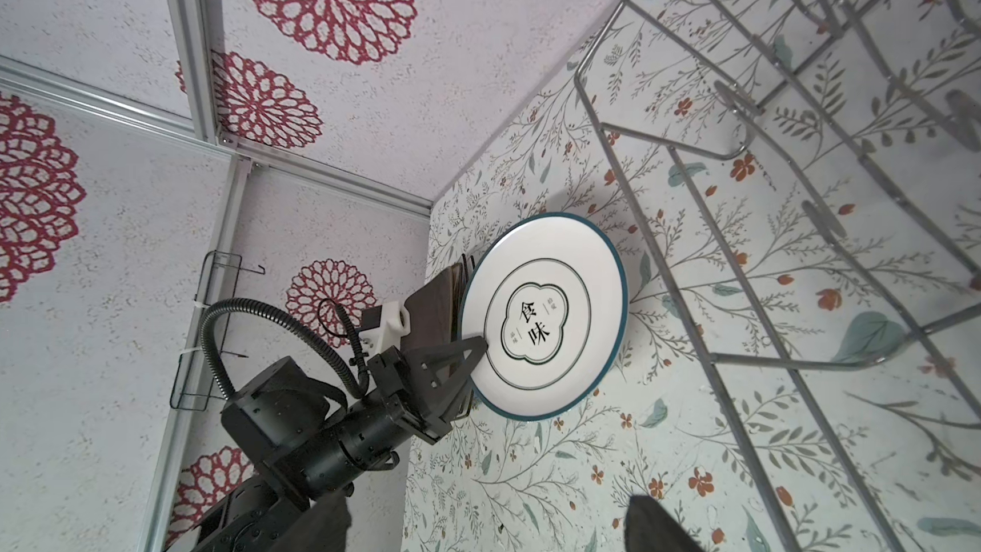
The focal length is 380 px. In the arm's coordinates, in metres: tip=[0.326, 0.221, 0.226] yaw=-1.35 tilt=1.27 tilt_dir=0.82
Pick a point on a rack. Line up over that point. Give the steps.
Rack: at (840, 19)
Where the gripper would land: (859, 501)
Offset right in the picture ≈ 0.075 m (measured parallel to the ground, though from here the point appears left of the landing spot)
Offset up in the picture ≈ 0.242 m
Picture right, in the arm's axes = (cos(yaw), sin(yaw)) = (cos(-1.35), sin(-1.35)) = (0.219, -0.976)
Picture up, in the arm's axes = (-sin(yaw), cos(yaw)) = (0.976, 0.219)
Move = offset right * picture right + offset up * picture up = 0.075 * (0.219, -0.976) + 0.242 * (0.976, 0.219) = (0.253, -0.020) m
New position = tip + move = (0.326, 0.221) + (0.253, -0.020) = (0.579, 0.201) m
Length of the move = sqrt(0.253^2 + (-0.020)^2) = 0.254 m
Lined up before moving (within 0.02 m)? 0.254 >= 0.02, so no
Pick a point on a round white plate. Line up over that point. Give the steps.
Round white plate: at (547, 298)
Where the gripper would land: (859, 501)
Offset right in the picture ≈ -0.162 m
Offset up in the picture ≈ 0.159 m
Picture right, in the arm's axes = (cos(yaw), sin(yaw)) = (cos(-1.35), sin(-1.35)) = (0.219, -0.976)
Picture up, in the arm's axes = (-sin(yaw), cos(yaw)) = (0.976, 0.219)
Move = offset right * picture right + offset up * picture up = -0.162 * (0.219, -0.976) + 0.159 * (0.976, 0.219) = (0.120, 0.193) m
New position = tip + move = (0.326, 0.221) + (0.120, 0.193) = (0.446, 0.414) m
Length of the move = sqrt(0.120^2 + 0.193^2) = 0.227 m
Lined up before moving (within 0.02 m)? 0.227 >= 0.02, so no
